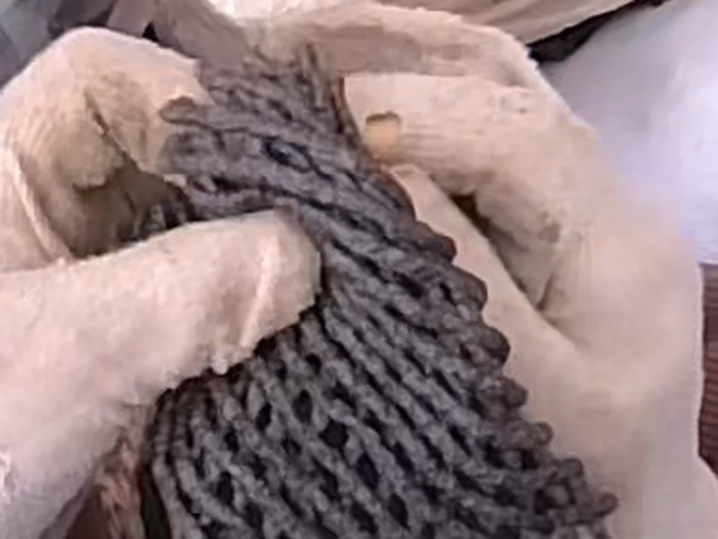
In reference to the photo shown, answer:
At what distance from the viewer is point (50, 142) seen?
209mm

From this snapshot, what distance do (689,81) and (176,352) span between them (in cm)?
35.6

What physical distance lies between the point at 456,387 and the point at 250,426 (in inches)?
1.49

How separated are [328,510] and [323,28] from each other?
0.09 m

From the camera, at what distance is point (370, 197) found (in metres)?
0.20

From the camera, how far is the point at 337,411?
0.20 m

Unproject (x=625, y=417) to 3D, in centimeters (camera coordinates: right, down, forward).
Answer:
(5.1, 2.8, 22.1)

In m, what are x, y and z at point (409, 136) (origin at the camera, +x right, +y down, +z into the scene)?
(0.009, -0.024, 0.218)

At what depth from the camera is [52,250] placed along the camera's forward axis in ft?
0.70

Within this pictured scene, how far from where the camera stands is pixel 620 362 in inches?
8.65

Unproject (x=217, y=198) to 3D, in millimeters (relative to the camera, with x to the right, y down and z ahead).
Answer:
(-24, -12, 203)

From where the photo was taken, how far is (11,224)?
0.687 feet

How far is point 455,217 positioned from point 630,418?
0.05 m

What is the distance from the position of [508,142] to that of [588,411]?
0.171ft

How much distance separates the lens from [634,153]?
0.51 metres

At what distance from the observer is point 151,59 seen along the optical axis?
21.0cm

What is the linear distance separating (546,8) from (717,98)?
81mm

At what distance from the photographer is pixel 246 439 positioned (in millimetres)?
205
